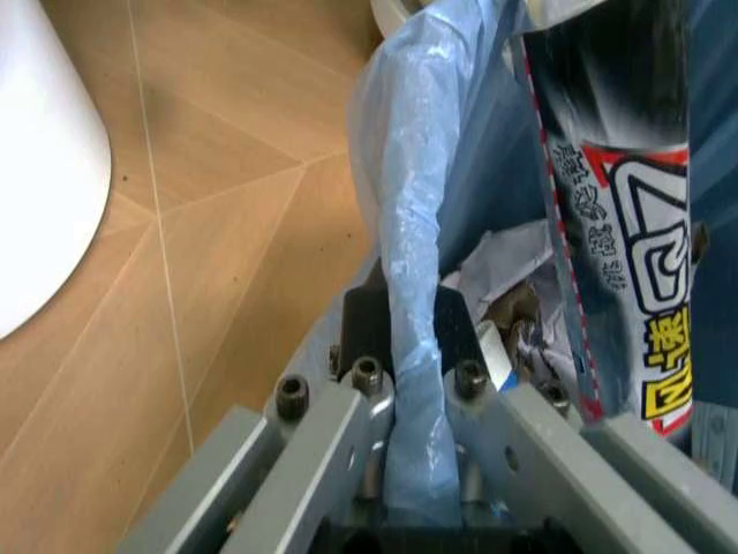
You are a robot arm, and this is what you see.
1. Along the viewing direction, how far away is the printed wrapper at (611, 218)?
0.101 m.
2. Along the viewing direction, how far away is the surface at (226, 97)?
0.555 m.
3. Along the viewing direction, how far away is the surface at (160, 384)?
0.413 m.
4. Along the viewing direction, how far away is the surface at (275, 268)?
0.471 m.
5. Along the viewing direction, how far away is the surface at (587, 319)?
0.121 m.
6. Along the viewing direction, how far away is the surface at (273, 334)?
0.444 m.
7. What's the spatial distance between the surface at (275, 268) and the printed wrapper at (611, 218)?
0.412 m.
